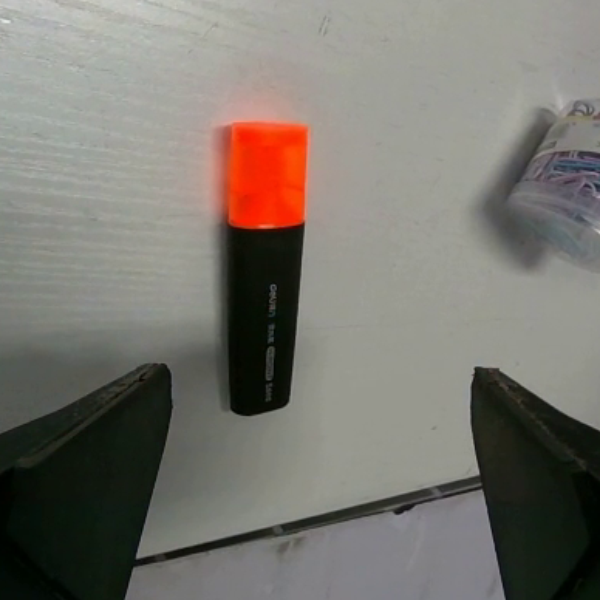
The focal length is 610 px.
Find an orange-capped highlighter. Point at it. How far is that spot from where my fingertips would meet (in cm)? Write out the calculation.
Where the fingertips would meet: pixel (317, 380), depth ~ 14.9 cm
Orange-capped highlighter: pixel (266, 158), depth ~ 19.2 cm
Ahead = object depth - fingertip depth = 19.2 - 14.9 = 4.3 cm
Right of the fingertips ~ -1.8 cm
Down from the fingertips ~ -6.5 cm
Total distance = sqrt(ahead**2 + right**2 + down**2) = sqrt(4.3**2 + (-1.8)**2 + (-6.5)**2) = 8.0 cm
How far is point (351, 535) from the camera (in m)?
0.291
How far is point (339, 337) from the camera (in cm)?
25.2
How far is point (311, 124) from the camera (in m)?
0.212
